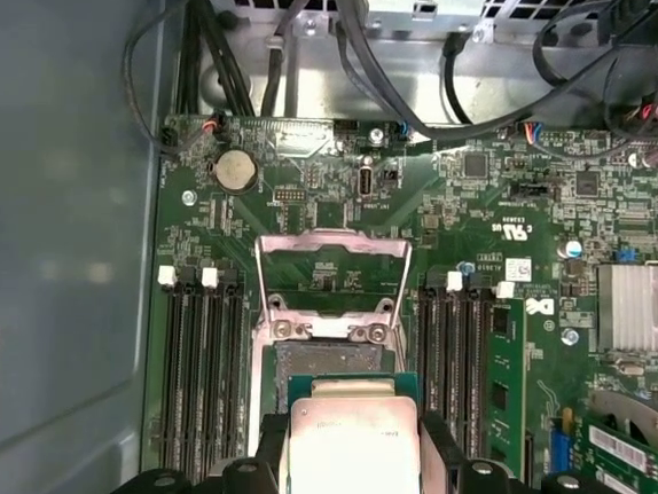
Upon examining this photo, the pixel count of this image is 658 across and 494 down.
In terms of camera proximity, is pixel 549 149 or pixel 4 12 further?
pixel 549 149

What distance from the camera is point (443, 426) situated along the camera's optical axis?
0.456ft

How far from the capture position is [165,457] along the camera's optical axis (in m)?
0.220

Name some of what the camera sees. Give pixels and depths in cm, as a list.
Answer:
- finned heat sink (651, 310): 21.9 cm
- cpu cover (333, 275): 22.9 cm

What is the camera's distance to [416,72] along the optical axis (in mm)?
253

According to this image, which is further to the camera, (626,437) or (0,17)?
(626,437)

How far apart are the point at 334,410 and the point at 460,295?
0.098 m

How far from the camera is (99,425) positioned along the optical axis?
18.3 cm

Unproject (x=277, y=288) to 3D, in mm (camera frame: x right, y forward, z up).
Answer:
(-26, 228, -21)

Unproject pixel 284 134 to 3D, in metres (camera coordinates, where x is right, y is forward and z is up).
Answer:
(-0.023, 0.235, 0.058)

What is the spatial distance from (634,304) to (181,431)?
229 mm

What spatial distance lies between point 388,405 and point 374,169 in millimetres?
123

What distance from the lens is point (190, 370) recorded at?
0.221 metres

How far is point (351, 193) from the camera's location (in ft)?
0.763

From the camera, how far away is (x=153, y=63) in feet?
0.735

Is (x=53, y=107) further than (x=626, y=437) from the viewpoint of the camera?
No

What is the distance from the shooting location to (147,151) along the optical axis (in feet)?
0.732

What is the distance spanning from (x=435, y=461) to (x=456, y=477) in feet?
0.060
